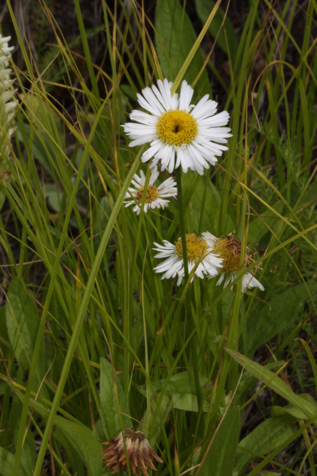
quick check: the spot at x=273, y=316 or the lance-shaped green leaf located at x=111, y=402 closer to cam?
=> The lance-shaped green leaf located at x=111, y=402
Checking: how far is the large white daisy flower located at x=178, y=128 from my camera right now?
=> Approximately 20.4 cm
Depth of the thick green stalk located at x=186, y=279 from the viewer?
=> Approximately 20.7 cm
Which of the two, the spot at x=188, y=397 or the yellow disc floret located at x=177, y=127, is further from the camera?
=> The spot at x=188, y=397
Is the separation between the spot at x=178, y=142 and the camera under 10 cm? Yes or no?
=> No
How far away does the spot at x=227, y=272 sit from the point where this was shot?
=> Approximately 23.4 cm
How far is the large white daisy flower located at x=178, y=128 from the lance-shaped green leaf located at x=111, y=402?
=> Approximately 10.7 cm
